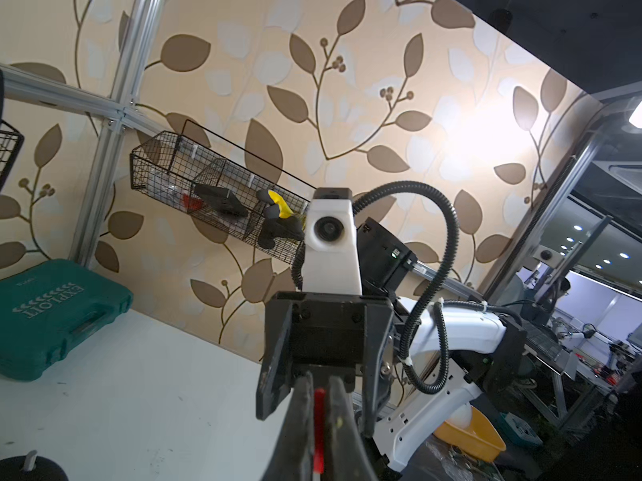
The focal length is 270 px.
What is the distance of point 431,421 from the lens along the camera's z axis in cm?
46.2

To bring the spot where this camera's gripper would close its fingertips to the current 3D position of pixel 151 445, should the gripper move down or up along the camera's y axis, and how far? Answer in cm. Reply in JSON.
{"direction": "down", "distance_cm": 27.2}

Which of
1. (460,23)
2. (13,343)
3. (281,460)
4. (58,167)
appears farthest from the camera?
(460,23)

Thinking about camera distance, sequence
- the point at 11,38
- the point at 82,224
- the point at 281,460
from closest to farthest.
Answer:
the point at 281,460 → the point at 11,38 → the point at 82,224

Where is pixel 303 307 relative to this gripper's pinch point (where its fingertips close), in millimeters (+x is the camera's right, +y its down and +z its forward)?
(-13, -2, 110)

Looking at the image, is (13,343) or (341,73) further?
(341,73)

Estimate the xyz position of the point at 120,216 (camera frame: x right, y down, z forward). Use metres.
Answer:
(-0.528, -0.060, 0.700)

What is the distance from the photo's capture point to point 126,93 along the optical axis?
599 millimetres

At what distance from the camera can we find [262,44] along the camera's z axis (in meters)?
0.603

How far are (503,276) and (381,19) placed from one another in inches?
25.96

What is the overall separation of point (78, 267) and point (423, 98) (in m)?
0.900

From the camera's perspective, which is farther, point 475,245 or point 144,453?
point 475,245

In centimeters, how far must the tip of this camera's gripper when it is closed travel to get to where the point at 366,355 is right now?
8.3

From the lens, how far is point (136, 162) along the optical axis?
50.1 cm

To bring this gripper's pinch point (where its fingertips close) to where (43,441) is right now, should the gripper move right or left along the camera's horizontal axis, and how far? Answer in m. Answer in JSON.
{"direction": "left", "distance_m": 0.406}

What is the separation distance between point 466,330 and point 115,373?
642 mm

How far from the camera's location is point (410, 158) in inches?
26.18

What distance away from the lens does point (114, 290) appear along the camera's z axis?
628 mm

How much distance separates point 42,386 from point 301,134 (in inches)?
26.10

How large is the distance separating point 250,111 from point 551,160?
751 millimetres

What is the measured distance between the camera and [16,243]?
0.531 meters

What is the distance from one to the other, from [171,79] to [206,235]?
1.154ft

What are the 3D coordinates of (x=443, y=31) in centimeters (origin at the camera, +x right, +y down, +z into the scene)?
(27.4, -44.0, 60.1)

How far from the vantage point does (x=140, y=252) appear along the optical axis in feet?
2.373

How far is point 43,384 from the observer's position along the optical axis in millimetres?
450

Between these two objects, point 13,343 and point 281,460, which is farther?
point 13,343

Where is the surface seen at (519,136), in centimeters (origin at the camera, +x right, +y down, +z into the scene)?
(48.4, -23.9, 65.5)
